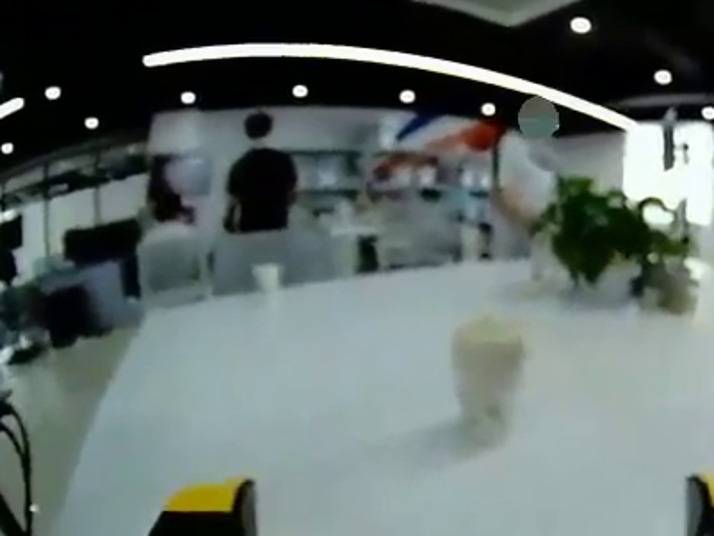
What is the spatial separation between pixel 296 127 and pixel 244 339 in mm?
4924

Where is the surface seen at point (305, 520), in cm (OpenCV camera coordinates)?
(-5.5, 19.6, 25.6)

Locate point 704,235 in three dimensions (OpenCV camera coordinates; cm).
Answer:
(480.0, -67.7, 371.6)

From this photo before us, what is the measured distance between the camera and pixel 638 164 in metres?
4.74

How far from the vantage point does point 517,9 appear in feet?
7.00

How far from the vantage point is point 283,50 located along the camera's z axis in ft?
10.46

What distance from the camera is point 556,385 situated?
1.382 ft

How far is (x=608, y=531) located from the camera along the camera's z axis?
0.601 ft

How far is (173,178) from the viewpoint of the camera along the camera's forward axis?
2.67 meters

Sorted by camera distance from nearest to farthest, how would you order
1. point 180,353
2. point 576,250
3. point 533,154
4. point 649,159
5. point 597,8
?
point 180,353 → point 576,250 → point 533,154 → point 597,8 → point 649,159

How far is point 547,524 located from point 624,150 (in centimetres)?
669.7

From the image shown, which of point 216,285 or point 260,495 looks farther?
point 216,285

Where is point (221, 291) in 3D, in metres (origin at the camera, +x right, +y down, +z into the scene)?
(-0.510, 0.070, 1.354)

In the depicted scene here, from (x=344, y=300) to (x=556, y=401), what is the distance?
63.9cm

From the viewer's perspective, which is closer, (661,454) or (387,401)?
(661,454)

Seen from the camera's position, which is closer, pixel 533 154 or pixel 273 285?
pixel 273 285

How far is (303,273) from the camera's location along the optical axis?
55.06 inches

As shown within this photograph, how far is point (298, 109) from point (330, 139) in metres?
0.67

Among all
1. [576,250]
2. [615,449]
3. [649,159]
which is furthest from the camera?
[649,159]

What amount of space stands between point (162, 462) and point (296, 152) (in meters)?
5.03

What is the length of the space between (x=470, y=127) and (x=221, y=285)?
5807mm

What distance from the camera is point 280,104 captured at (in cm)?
489.9

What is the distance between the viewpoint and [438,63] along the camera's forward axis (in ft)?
12.08
